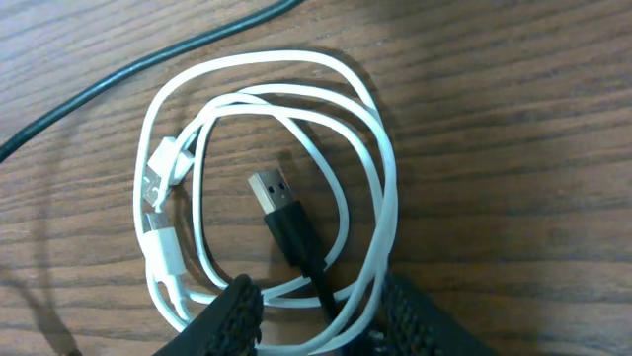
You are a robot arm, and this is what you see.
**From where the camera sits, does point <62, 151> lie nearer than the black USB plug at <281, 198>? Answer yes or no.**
no

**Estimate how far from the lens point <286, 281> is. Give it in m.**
~0.108 m

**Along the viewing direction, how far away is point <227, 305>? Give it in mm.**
~72 mm

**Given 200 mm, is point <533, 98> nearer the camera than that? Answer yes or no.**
yes

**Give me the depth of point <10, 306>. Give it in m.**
~0.149 m

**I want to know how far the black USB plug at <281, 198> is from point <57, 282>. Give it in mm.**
~117 mm

